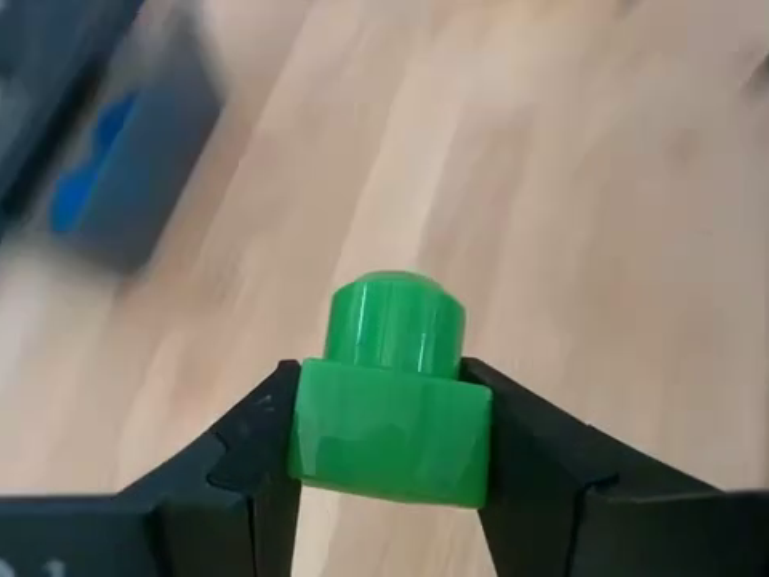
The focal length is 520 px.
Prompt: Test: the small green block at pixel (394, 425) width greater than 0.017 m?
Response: yes

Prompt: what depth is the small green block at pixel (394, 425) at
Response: It's about 7.9 cm away.

